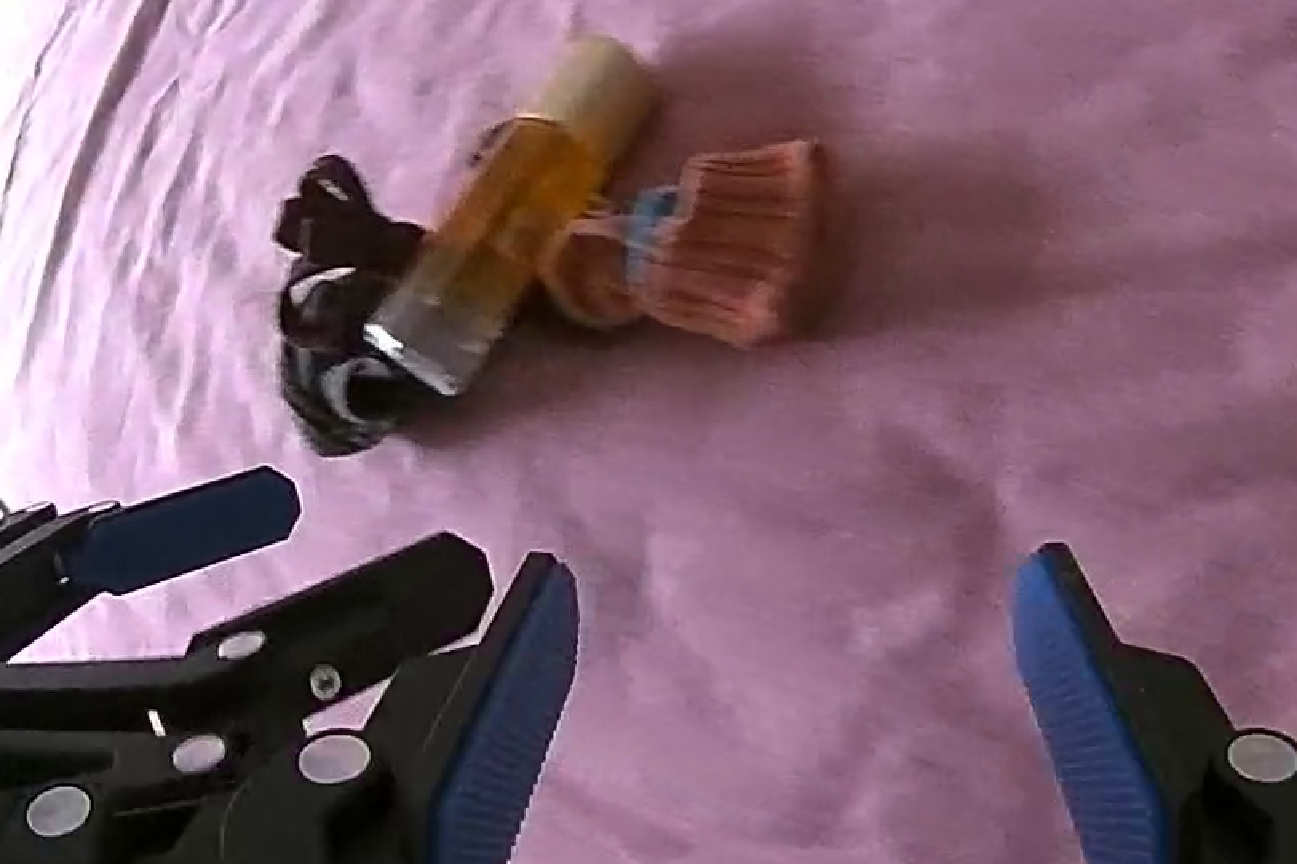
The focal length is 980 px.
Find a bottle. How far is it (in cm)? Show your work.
Position in the image: (545, 168)
Endpoints: (406, 371), (626, 48)
Apparent size = √((626 - 406)² + (371 - 48)²) = 391 px
Actual size ≈ 12.4 cm
Depth = focal length × actual size / apparent size = 980 × 12.4 / 391 = 31.1 cm
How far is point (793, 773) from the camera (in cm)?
26.0
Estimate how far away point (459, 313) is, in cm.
28.7
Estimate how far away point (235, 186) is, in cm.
43.1
